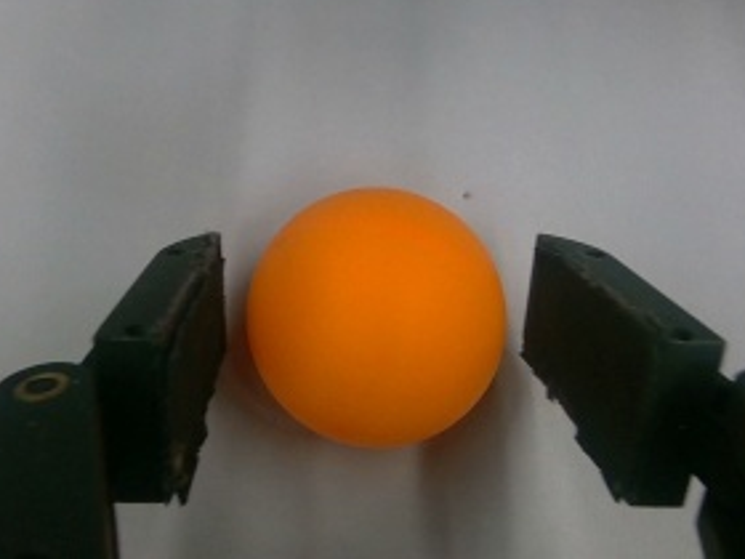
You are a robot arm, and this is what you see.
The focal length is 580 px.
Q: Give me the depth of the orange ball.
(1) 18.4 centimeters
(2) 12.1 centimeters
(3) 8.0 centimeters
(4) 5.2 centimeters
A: (3) 8.0 centimeters
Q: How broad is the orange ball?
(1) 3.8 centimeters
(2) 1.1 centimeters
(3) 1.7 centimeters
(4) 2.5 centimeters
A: (1) 3.8 centimeters
